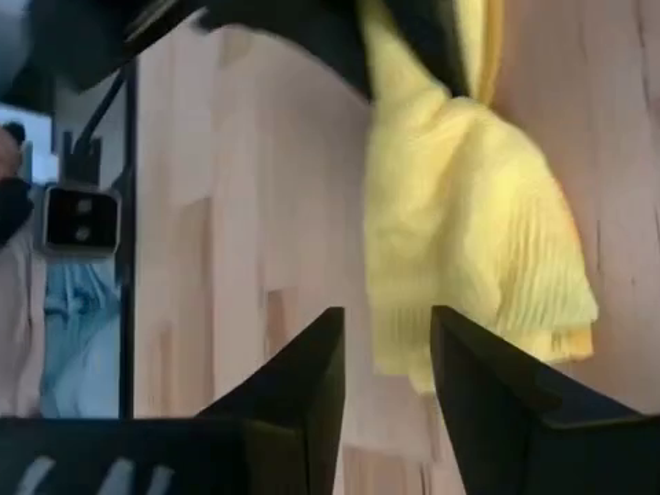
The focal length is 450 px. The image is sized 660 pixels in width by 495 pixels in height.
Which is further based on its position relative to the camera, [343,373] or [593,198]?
[593,198]

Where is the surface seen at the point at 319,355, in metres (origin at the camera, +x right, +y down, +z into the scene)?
(-0.002, 0.019, 0.078)

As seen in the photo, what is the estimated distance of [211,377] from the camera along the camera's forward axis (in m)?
0.235

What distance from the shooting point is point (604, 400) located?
6.0cm

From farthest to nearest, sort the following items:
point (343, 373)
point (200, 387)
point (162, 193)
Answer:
point (162, 193)
point (200, 387)
point (343, 373)

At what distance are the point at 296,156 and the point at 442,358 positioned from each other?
0.133 metres

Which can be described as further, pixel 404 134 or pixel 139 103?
pixel 139 103

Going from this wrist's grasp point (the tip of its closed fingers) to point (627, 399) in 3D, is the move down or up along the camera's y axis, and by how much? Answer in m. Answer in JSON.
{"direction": "down", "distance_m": 0.020}

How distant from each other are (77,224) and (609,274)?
0.287 metres

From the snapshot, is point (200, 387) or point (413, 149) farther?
point (200, 387)

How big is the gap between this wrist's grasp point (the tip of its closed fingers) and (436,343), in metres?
0.016

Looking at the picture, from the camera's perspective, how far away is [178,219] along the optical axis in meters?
0.269

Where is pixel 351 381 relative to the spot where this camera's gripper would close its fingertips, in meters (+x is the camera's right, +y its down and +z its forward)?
(-0.006, 0.033, 0.064)

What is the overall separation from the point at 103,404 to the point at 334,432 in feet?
0.975

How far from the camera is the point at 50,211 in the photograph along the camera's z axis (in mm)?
274

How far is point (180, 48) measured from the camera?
0.928 feet

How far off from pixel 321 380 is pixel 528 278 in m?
0.066

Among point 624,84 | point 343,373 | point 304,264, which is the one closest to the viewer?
point 343,373

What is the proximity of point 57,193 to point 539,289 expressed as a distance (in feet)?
0.920

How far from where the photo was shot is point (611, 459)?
1.70 inches

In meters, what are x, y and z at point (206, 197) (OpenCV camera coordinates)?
(-0.068, -0.028, 0.250)

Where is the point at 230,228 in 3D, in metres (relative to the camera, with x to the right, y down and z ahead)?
(-0.051, -0.010, 0.233)

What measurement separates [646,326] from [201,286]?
204 millimetres

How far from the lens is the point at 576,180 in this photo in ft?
0.406

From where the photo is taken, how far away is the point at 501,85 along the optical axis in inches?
5.55

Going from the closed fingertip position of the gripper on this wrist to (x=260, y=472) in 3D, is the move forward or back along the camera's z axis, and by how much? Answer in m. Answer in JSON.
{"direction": "back", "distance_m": 0.069}

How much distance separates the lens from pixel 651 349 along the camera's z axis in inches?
4.31
